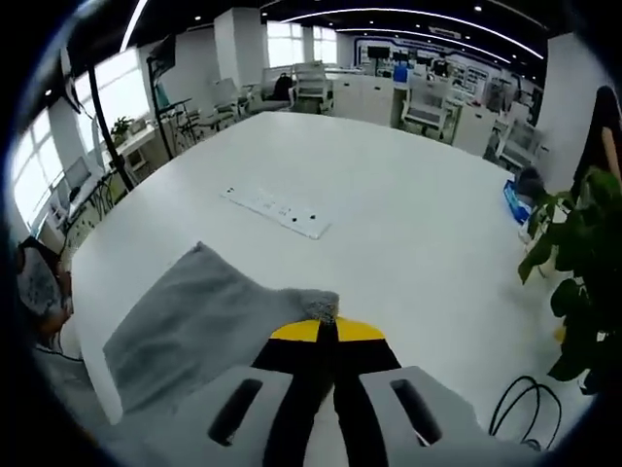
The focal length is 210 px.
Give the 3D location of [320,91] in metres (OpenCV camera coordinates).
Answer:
(-0.019, -1.771, 2.280)

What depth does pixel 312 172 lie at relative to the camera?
48.4 centimetres

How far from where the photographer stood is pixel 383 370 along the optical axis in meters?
0.062

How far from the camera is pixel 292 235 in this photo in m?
0.349

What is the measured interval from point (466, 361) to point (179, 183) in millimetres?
776

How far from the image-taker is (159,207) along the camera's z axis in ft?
1.417

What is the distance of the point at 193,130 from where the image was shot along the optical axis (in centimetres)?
255.8

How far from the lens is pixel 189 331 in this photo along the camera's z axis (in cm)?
22.6

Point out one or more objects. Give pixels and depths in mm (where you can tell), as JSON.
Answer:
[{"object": "green plant", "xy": [573, 253]}, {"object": "flat white strip", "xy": [277, 211], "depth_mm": 393}]

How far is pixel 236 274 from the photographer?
296 millimetres

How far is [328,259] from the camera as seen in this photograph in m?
0.313

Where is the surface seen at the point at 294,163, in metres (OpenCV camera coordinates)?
(-0.070, -0.166, 0.519)

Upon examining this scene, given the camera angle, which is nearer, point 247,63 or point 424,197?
point 424,197

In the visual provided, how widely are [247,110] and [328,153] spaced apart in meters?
3.506

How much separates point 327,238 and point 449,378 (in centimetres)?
28.9

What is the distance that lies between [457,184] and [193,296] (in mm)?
626

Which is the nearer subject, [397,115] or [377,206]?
[377,206]

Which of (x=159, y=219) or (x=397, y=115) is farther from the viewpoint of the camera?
(x=397, y=115)
